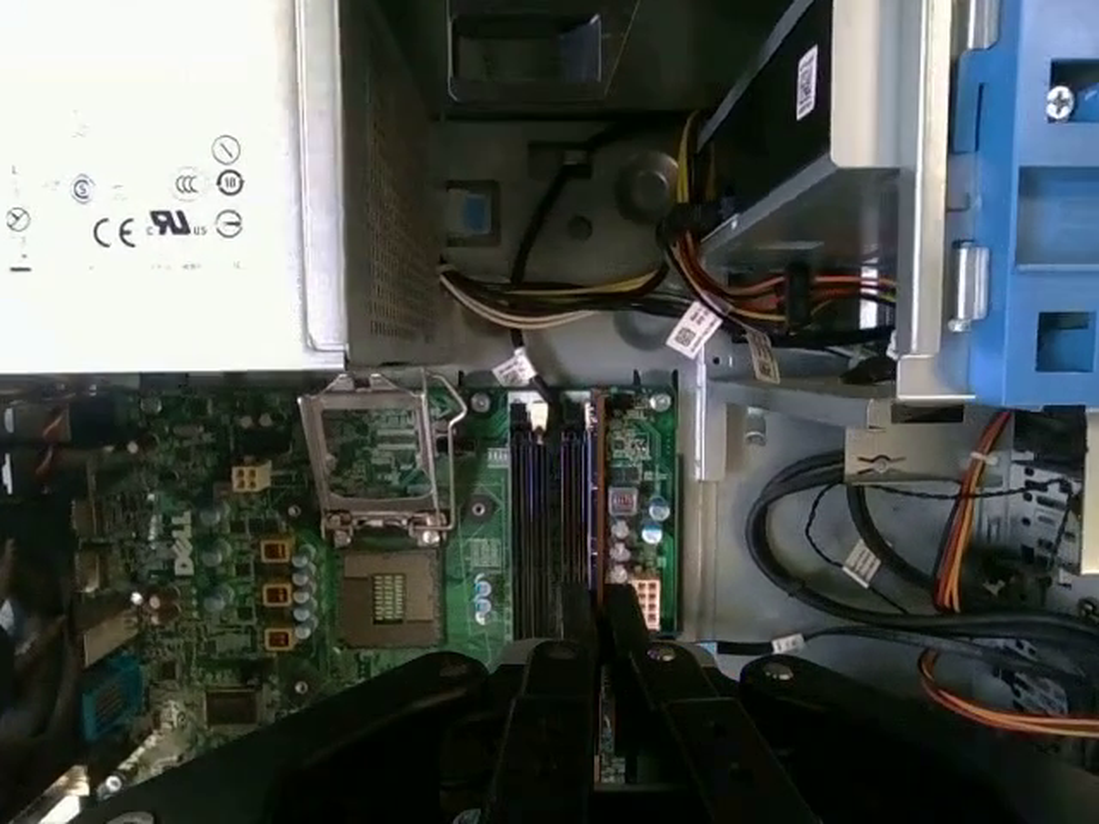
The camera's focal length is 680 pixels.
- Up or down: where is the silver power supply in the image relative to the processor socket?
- Up
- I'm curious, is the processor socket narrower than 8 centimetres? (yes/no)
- Yes
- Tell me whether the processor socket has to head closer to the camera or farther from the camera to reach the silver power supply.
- Closer
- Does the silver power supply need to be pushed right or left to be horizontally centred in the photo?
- Right
